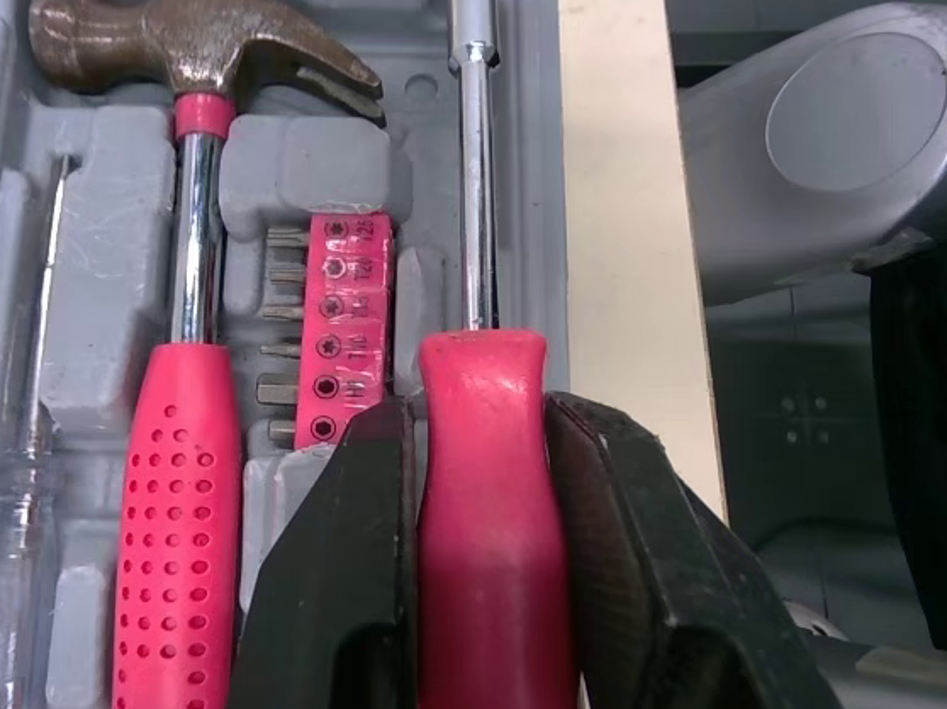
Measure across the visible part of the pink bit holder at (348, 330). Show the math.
Actual size: about 1.6 cm
Opposite edges: (303, 327), (389, 334)
Size in the image = sqrt((389 - 303)^2 + (334 - 327)^2) = 86 px
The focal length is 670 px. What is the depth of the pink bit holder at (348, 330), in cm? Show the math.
Distance = focal length * actual size / size in the image = 670 * 1.6 / 86 = 12.5 cm
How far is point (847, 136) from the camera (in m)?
0.223
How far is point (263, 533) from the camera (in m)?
0.122
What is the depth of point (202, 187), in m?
0.134
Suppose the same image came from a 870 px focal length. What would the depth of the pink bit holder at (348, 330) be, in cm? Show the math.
Distance = focal length * actual size / size in the image = 870 * 1.6 / 86 = 16.2 cm
